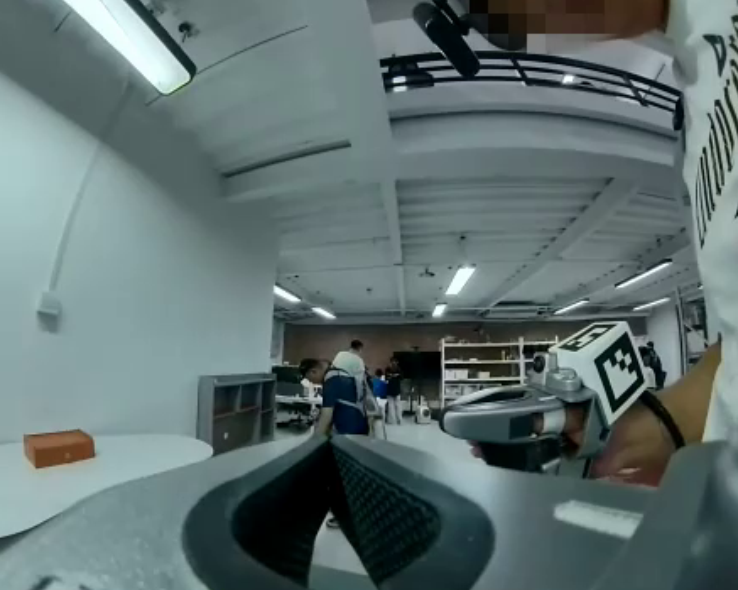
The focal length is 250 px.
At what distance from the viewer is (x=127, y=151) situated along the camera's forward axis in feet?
2.985

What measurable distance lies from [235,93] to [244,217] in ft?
3.611

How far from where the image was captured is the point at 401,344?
5374 mm

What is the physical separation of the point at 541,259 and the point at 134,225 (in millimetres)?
4295

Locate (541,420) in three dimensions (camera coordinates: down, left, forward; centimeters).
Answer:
(10.1, -14.9, 18.7)

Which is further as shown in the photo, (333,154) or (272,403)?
(272,403)

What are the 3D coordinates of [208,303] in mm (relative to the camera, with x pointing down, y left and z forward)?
(48, 1130, 1585)

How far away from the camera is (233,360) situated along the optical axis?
6.014 feet

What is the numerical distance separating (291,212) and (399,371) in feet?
13.080

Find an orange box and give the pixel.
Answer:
[58,445]

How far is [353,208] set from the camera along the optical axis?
94.37 inches

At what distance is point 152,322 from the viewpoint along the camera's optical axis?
1105 millimetres

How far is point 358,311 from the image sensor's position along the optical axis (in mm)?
5299

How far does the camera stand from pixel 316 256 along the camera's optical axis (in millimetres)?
3443

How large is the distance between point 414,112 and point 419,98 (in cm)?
8.7

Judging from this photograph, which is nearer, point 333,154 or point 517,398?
point 517,398

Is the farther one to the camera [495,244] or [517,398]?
[495,244]

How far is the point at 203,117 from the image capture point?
3.947 ft
